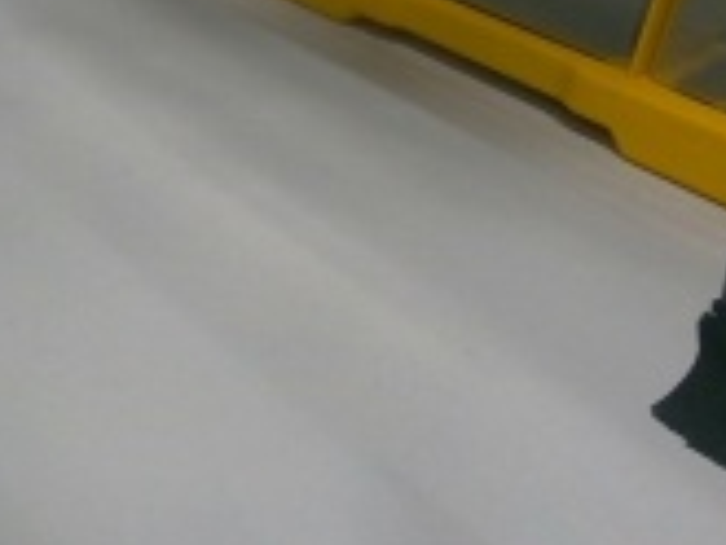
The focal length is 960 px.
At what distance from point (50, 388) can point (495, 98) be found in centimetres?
22.9

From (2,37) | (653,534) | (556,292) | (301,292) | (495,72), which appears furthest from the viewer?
(495,72)

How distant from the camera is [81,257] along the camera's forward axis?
26.2cm

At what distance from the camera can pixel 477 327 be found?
0.267 meters

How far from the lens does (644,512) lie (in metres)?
0.223

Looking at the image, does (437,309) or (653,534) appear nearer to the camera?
(653,534)

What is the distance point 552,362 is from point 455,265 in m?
0.044

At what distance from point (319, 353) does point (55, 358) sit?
0.218 feet

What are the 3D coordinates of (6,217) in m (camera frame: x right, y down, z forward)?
(-0.106, -0.016, 0.271)

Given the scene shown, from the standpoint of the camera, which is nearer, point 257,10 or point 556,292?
point 556,292

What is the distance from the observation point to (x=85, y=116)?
32.8 cm

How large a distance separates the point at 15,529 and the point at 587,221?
20.5 cm

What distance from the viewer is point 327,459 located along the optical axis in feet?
0.718

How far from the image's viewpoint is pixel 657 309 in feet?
0.943

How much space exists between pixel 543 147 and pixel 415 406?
0.154 m

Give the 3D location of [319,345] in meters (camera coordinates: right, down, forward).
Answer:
(-0.012, 0.019, 0.250)

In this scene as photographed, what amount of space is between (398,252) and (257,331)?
5.9 cm

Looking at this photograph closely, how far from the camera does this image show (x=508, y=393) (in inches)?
9.74

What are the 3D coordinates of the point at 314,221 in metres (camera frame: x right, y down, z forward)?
(-0.016, -0.016, 0.295)

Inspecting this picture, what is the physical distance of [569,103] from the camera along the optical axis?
368mm

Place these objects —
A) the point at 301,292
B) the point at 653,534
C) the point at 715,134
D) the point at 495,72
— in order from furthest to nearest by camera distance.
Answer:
the point at 495,72 > the point at 715,134 > the point at 301,292 > the point at 653,534

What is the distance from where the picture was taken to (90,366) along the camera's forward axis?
8.96 inches

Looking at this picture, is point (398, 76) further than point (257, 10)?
No
